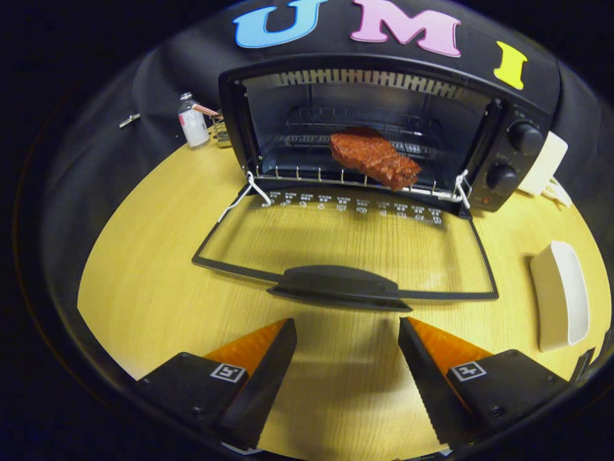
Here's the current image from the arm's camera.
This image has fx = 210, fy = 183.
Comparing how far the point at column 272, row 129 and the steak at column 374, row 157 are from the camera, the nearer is the steak at column 374, row 157.
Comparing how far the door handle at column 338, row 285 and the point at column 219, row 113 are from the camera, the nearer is the door handle at column 338, row 285.
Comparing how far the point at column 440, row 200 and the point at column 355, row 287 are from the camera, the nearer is the point at column 355, row 287.
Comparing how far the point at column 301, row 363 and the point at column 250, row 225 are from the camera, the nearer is the point at column 301, row 363.
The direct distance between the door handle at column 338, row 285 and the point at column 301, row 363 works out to 85 mm.
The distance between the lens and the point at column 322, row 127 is 276 mm.
